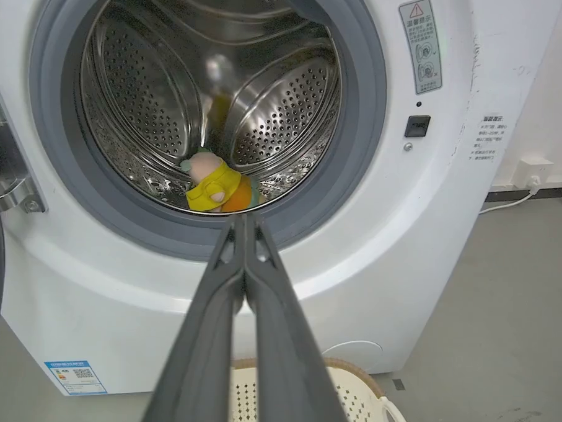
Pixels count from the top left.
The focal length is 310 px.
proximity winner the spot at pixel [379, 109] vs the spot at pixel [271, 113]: The spot at pixel [379, 109].
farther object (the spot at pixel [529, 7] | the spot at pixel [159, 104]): The spot at pixel [159, 104].
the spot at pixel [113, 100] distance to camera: 0.391 m.
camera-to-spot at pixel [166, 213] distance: 0.419 m.
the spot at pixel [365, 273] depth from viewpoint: 0.405 m.
